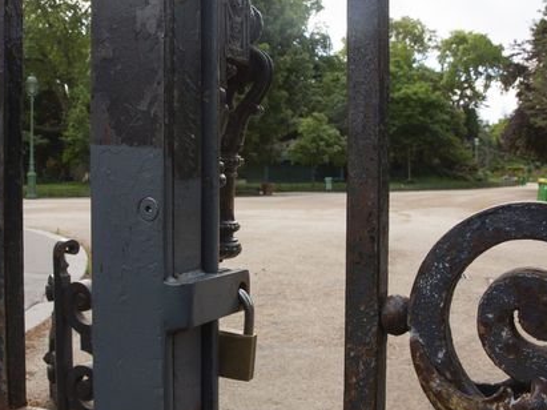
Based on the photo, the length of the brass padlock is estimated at 8 centimeters.
